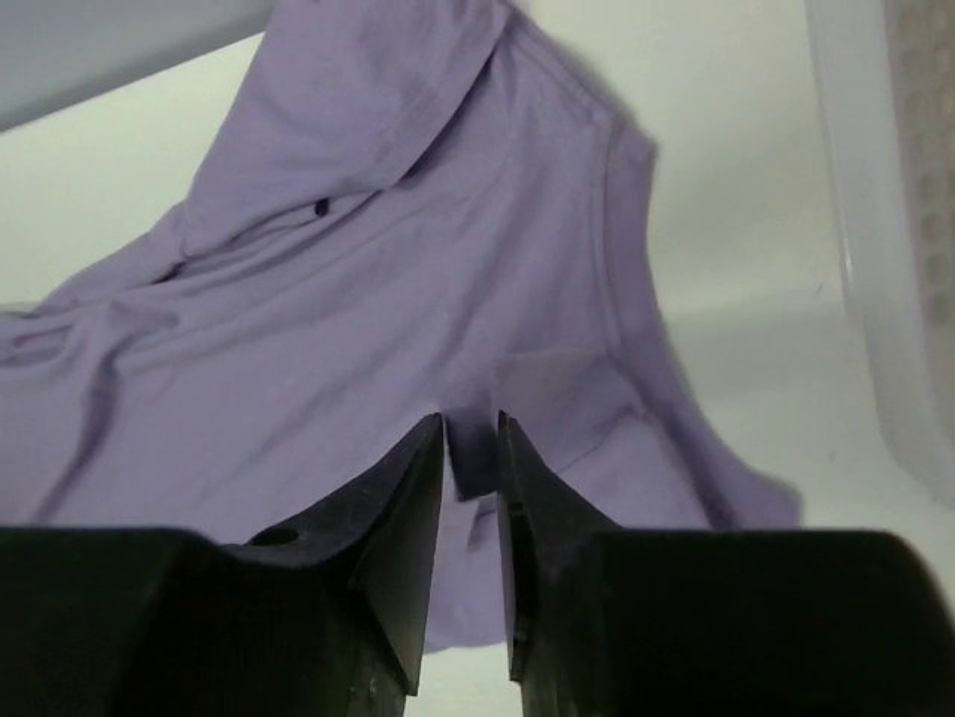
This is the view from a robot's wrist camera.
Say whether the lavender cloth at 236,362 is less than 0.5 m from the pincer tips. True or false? true
